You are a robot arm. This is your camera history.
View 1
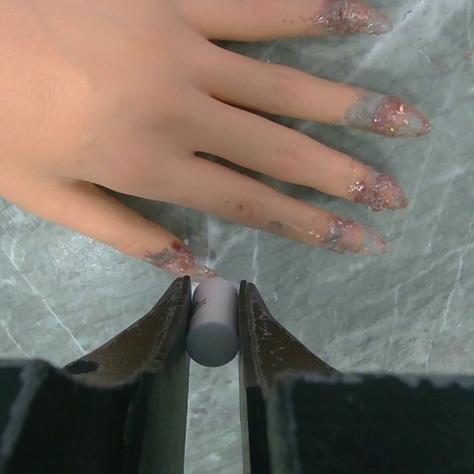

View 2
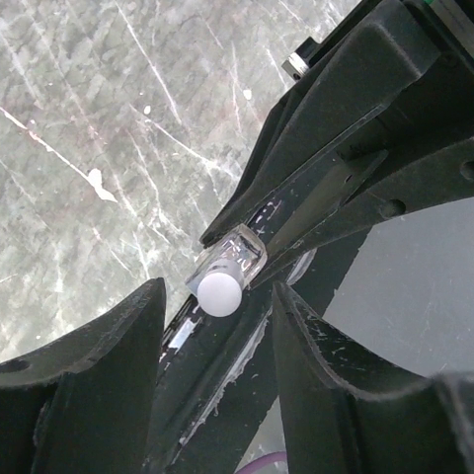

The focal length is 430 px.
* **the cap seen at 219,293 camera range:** 144 millimetres
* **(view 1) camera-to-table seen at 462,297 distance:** 216 millimetres
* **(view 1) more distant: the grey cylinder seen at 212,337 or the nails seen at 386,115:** The nails
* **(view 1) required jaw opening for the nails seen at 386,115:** 13 millimetres
